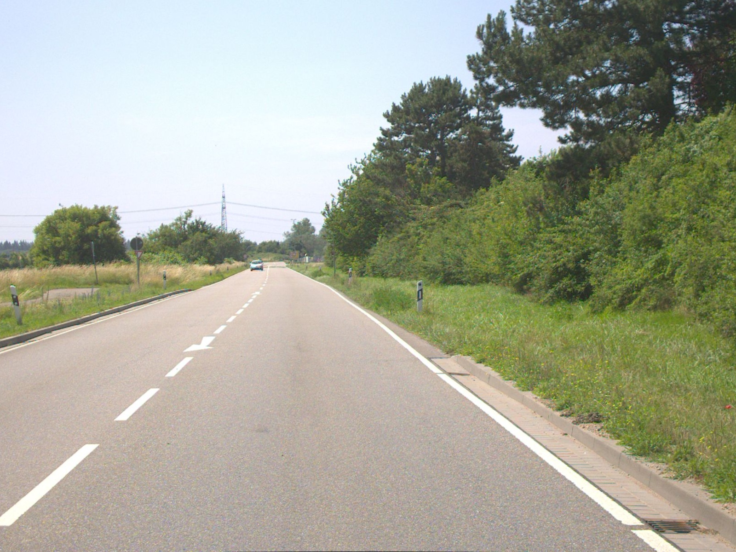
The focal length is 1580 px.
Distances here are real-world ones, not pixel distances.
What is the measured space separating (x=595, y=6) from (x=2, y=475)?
114 feet

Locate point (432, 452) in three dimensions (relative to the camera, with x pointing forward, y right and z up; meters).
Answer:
(12.58, 0.51, -1.40)

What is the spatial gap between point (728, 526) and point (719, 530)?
0.55 feet

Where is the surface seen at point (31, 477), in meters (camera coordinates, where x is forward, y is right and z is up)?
(11.23, -2.40, -1.43)

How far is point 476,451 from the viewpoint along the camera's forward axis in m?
12.5

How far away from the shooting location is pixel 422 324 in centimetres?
3400

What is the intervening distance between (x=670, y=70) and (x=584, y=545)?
3263cm

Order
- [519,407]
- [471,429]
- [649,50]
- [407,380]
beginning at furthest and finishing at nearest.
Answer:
[649,50] → [407,380] → [519,407] → [471,429]

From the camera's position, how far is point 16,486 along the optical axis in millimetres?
10823

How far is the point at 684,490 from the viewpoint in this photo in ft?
32.3

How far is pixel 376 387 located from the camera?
19.0 meters

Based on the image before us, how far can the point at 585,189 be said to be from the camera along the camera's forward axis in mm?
43891

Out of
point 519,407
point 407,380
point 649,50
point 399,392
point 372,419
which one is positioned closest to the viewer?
point 372,419

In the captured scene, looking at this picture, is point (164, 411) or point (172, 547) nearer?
point (172, 547)

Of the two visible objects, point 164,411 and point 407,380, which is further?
point 407,380

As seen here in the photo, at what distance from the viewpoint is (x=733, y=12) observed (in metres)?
41.5

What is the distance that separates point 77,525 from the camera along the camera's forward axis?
30.3ft

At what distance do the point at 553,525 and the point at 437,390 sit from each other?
30.7 feet

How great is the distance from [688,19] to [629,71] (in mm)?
3950

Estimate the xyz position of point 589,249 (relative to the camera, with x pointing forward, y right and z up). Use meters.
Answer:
(38.69, 5.42, 0.64)

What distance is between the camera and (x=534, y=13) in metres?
44.5

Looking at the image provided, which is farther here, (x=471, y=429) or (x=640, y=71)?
(x=640, y=71)

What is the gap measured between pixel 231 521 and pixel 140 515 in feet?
1.89
